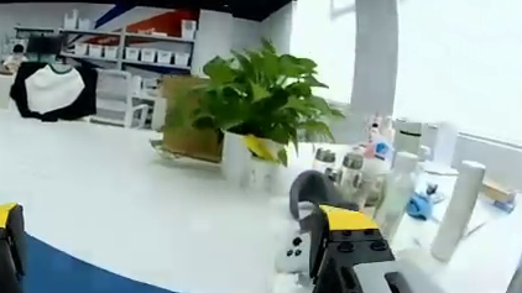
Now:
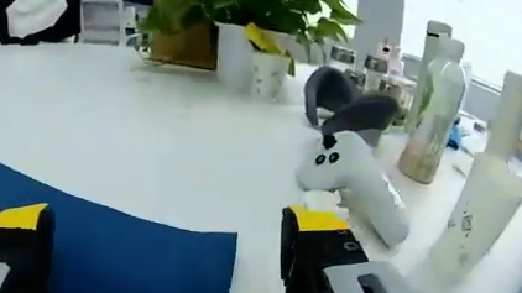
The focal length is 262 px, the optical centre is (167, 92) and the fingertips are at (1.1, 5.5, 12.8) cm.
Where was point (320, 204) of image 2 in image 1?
[286, 282]
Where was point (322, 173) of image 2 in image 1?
[289, 262]
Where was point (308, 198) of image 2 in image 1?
[279, 279]
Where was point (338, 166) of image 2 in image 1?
[299, 258]
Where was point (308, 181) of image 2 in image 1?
[281, 265]
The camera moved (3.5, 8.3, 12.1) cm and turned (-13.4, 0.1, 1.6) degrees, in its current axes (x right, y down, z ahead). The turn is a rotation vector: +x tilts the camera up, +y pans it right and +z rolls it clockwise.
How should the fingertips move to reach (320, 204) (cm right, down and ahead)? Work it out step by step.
In image 1: (286, 282)
Lens distortion: too large to triangulate
Depth by eye ≈ 15.5 cm
Right of the camera ≈ 11.2 cm
Down from the camera ≈ 8.3 cm
From the fingertips = (right, down, depth) - fingertips = (11.2, 8.3, 15.5) - (1.1, 5.5, 12.8) = (10.1, 2.8, 2.7) cm
Between the fingers? no
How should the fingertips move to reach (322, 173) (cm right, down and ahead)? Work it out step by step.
In image 1: (289, 262)
Lens distortion: too large to triangulate
Depth by eye ≈ 18.3 cm
Right of the camera ≈ 12.9 cm
Down from the camera ≈ 6.8 cm
From the fingertips = (right, down, depth) - fingertips = (12.9, 6.8, 18.3) - (1.1, 5.5, 12.8) = (11.8, 1.3, 5.5) cm
Between the fingers? no
